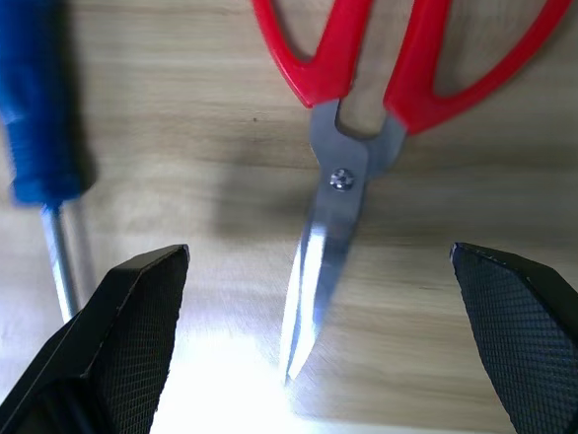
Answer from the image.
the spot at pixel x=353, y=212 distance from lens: 11 centimetres
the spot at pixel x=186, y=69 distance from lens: 12 centimetres
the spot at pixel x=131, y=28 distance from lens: 12 centimetres
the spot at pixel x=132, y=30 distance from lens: 12 centimetres
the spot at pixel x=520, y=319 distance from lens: 7 centimetres
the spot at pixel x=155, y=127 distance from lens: 12 centimetres
